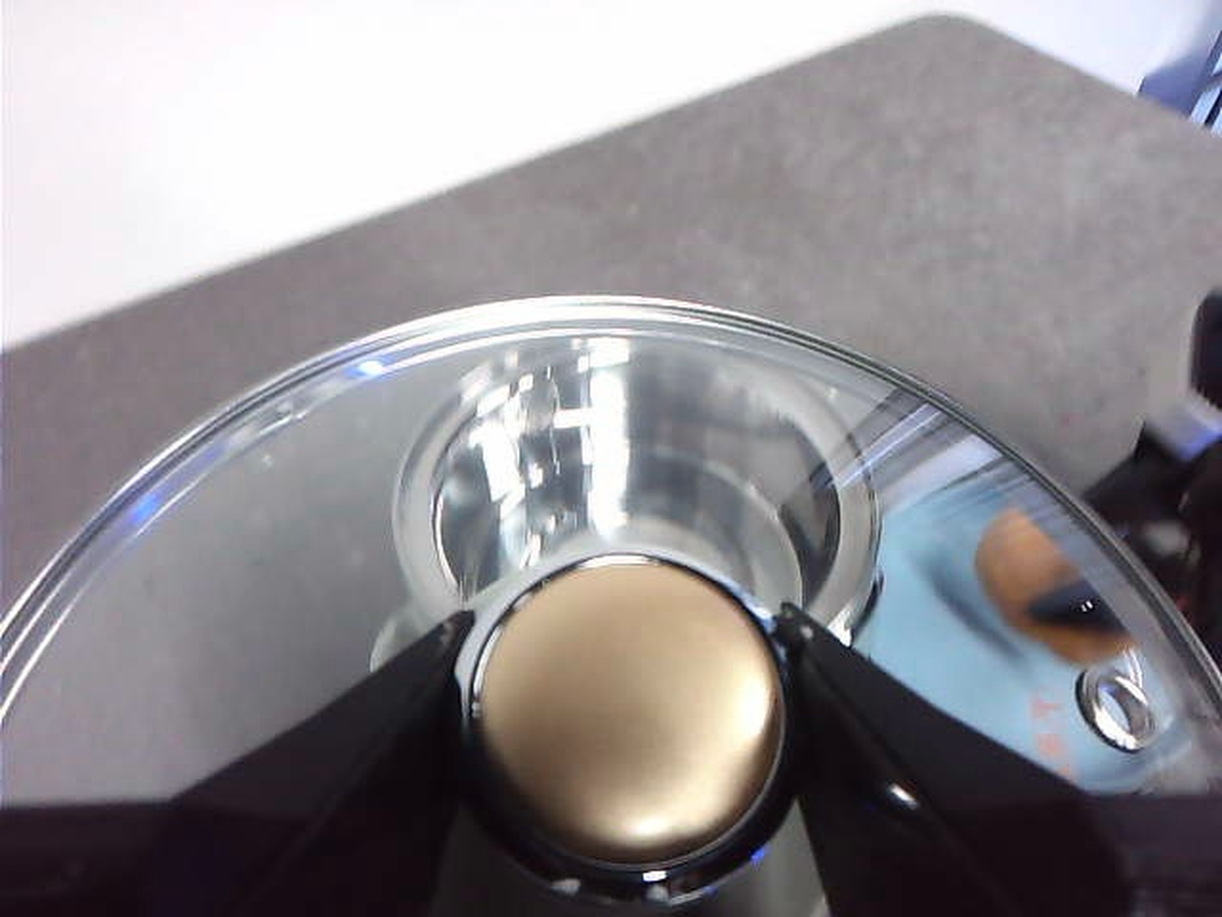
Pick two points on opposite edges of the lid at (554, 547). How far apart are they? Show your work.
Physical size ≈ 19.5 cm
Opposite edges: (61, 553), (1113, 542)
Size in the image = √((1113 − 61)² + (553 − 542)²) = 1052 px
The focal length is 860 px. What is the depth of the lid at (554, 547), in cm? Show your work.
Distance from the camera = focal length × physical size / size in the image = 860 × 19.5 / 1052 = 15.9 cm
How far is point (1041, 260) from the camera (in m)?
0.753
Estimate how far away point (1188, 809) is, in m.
0.057
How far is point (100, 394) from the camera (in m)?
0.681
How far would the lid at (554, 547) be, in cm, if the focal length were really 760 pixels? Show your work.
Distance from the camera = focal length × physical size / size in the image = 760 × 19.5 / 1052 = 14.1 cm
